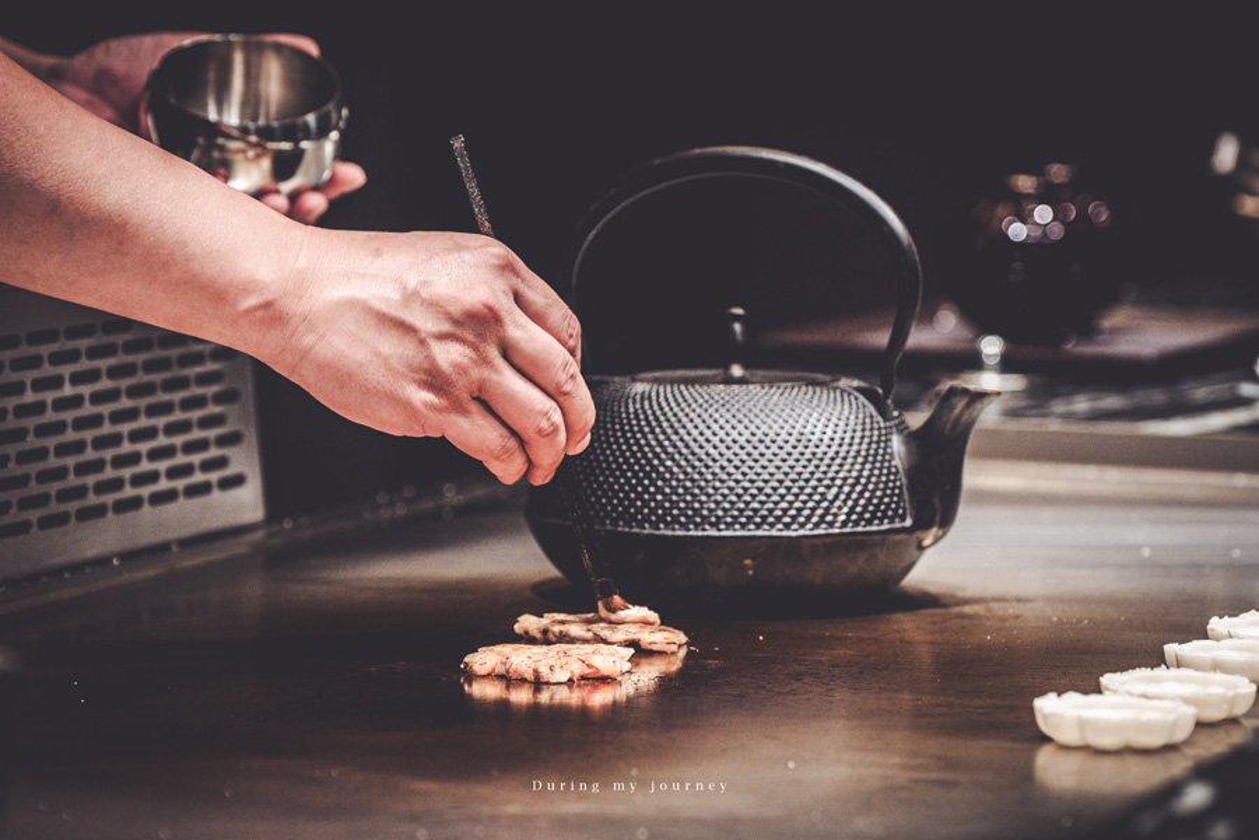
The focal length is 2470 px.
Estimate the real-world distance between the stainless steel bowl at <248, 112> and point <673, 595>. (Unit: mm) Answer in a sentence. A straight line from the stainless steel bowl at <248, 112> to point <673, 595> would be 398 mm long.
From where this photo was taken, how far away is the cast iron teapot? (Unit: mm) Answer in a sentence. Along the camera's viewing axis, the cast iron teapot is 1180 mm out.
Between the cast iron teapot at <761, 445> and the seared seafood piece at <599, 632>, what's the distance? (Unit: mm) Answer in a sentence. distance from the cast iron teapot at <761, 445> to the seared seafood piece at <599, 632> is roughly 125 mm
